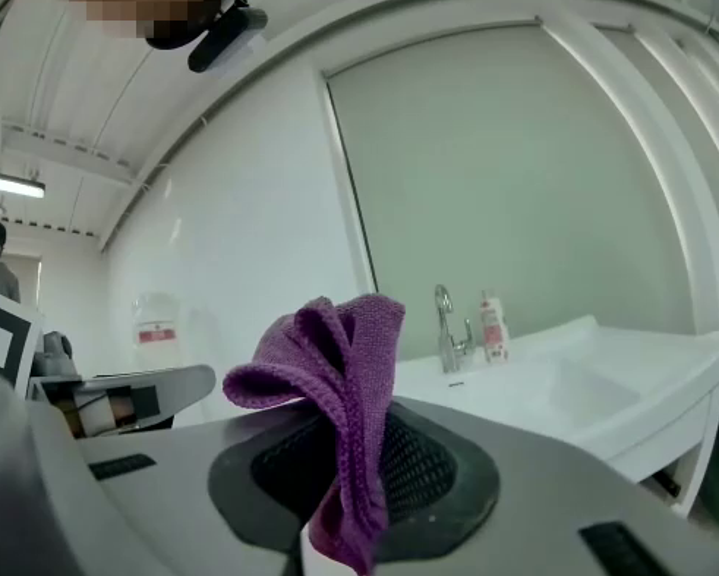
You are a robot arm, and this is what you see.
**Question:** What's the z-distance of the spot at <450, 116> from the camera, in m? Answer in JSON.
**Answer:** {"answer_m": 0.856}

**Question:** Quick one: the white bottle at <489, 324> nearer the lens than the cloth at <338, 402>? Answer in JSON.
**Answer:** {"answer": false}

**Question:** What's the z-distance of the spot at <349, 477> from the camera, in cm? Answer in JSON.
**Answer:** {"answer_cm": 7.7}

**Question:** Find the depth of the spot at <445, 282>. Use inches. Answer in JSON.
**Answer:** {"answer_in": 33.1}

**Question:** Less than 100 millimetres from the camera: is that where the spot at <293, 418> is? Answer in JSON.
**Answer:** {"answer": true}

